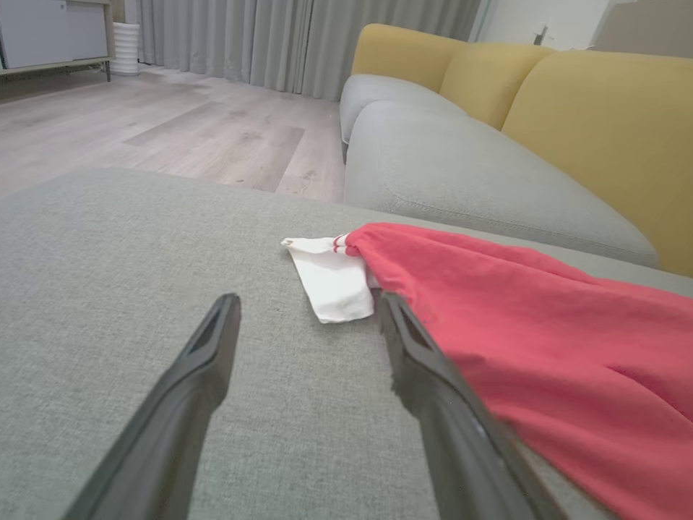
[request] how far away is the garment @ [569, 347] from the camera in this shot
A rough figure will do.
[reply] About 25 centimeters from the camera.
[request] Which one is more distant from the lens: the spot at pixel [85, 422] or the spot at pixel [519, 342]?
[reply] I think the spot at pixel [519, 342].
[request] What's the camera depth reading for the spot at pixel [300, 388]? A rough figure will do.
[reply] It's 19 centimeters away.
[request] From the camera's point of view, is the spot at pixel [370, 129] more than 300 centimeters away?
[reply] No
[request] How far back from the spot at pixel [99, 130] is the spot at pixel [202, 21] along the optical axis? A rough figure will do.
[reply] My estimate is 161 centimeters.
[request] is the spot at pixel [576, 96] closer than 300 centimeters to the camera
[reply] Yes
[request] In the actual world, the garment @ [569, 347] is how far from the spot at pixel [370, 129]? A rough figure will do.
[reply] Close to 99 centimeters.
